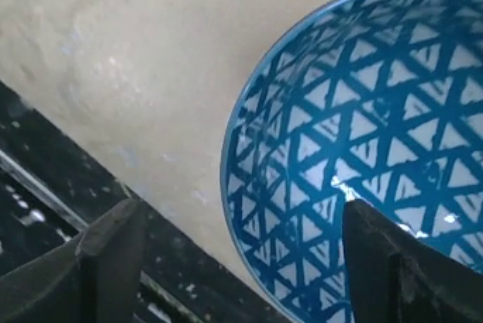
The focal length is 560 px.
TCP lateral offset to the blue triangle-patterned bowl located at x=448, y=145 - Right: 7.3 centimeters.
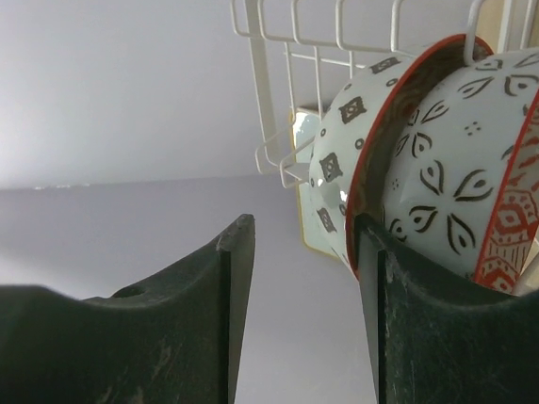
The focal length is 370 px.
TCP lateral offset to the diamond-patterned bowl located at x=344, y=154 - Right: 1.4 centimeters.
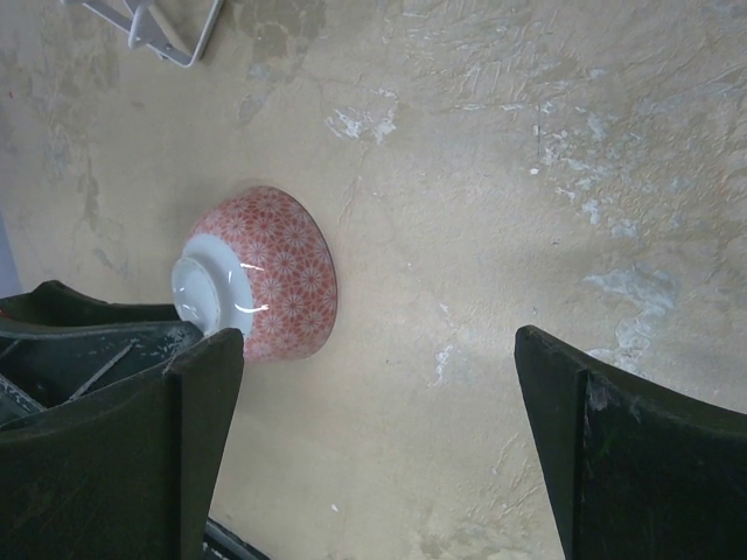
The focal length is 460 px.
TCP lateral offset to the rack located at x=153, y=28 - Left: 13.5 centimeters.
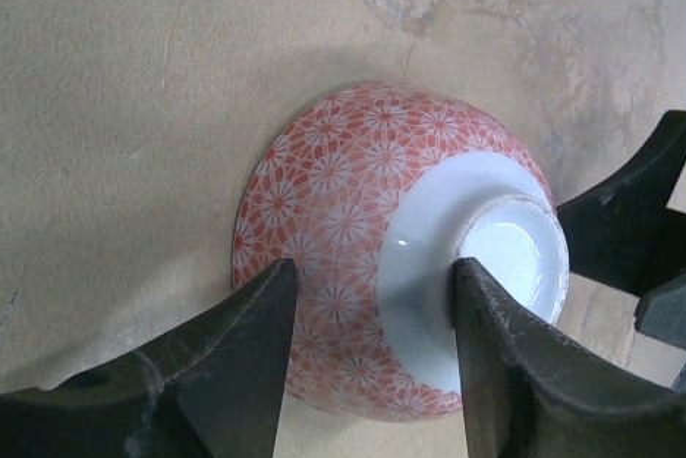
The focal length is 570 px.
TCP lateral offset to the red bowl located at x=355, y=185 - Left: 0.5 centimeters.
